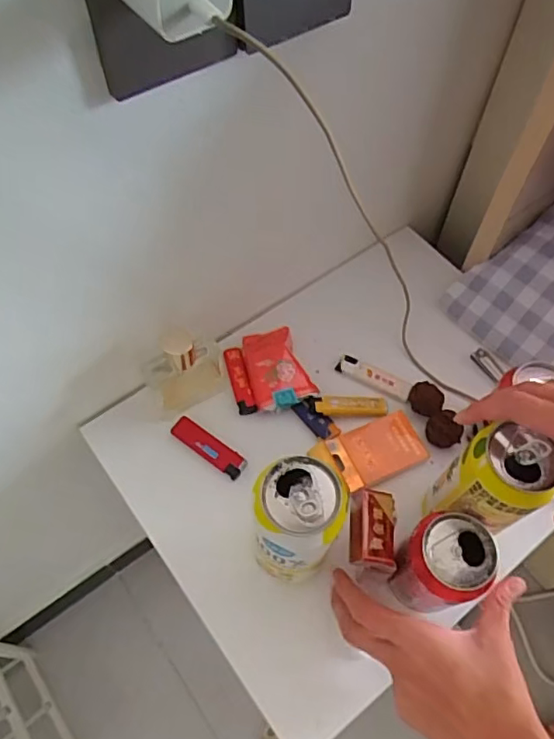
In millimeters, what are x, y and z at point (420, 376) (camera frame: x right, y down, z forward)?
(151, 7, 596)

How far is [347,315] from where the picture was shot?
628 millimetres

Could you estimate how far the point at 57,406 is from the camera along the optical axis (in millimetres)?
557

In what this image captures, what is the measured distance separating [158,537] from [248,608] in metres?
0.102

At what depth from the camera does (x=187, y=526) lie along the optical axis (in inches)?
20.50

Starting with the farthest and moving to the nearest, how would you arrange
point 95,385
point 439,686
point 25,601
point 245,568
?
point 25,601 > point 95,385 > point 245,568 > point 439,686

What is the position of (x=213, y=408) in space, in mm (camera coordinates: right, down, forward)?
(-64, 40, 578)

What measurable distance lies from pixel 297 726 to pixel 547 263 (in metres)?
0.494

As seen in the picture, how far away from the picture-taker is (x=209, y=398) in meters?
0.582

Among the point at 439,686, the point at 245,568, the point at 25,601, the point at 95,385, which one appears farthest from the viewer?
the point at 25,601

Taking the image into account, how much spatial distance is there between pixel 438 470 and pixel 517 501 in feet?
0.553

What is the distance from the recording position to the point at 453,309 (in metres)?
0.630

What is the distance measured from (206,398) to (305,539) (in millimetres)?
247

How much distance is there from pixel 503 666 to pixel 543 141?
429 millimetres

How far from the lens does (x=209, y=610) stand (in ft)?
1.608

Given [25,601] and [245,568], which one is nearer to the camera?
[245,568]

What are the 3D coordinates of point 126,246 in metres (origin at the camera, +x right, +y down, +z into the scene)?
(-0.130, -0.106, 0.490)

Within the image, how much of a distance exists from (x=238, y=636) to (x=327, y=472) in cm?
19.5

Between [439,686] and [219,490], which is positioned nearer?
[439,686]

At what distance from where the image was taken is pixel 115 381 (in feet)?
1.826

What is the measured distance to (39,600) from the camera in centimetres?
83.8

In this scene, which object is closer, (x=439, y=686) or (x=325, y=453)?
(x=439, y=686)

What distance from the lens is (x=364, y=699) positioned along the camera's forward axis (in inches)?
17.91
